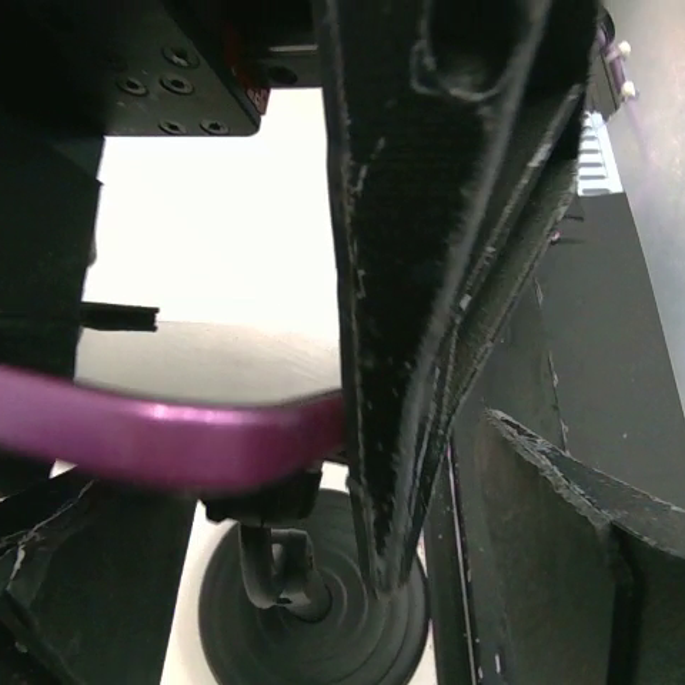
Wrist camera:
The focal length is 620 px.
> Give me the depth of the purple phone at <194, 407>.
61 millimetres
> to reach the purple phone at <194, 407> do the jaws go right?
No
